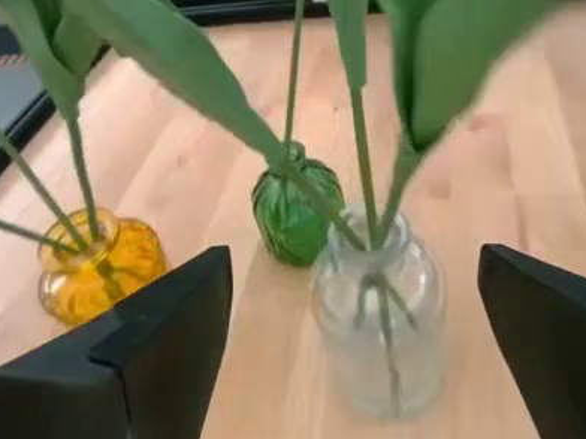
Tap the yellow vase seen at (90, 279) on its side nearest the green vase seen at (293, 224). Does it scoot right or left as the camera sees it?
left
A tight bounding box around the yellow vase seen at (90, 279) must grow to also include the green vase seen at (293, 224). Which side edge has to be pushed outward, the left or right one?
right
